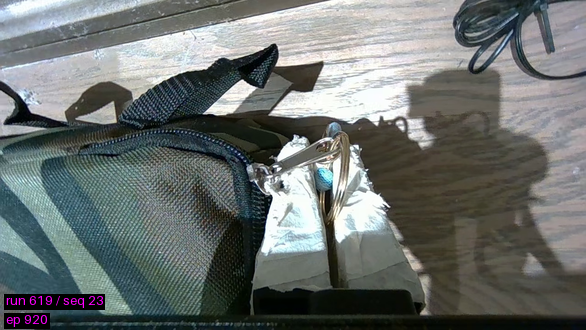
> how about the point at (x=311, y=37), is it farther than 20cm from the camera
Yes
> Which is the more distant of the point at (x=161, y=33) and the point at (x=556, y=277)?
The point at (x=161, y=33)
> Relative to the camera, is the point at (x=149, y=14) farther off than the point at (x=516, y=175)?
Yes
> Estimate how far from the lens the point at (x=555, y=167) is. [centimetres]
~21.0cm
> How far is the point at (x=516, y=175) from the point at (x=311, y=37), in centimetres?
~19.1cm
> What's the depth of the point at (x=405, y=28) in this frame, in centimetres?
~22.5cm
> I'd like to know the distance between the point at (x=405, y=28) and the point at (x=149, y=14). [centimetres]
~22.0cm
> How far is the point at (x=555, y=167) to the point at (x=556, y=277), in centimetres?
~8.3cm
